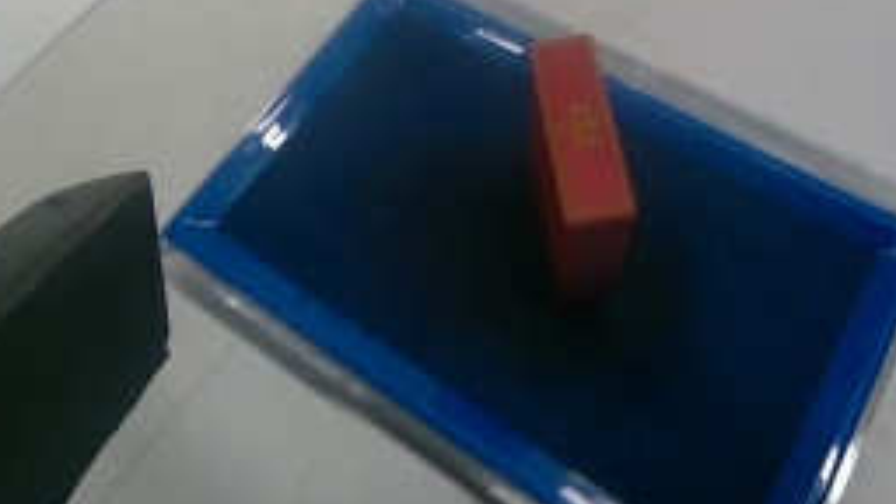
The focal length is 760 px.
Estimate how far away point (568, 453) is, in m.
0.134
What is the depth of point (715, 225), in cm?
15.1
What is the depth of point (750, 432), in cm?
13.3
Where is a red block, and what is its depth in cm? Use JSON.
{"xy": [586, 190], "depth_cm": 11.1}
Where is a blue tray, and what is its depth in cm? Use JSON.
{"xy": [663, 407], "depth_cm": 13.6}
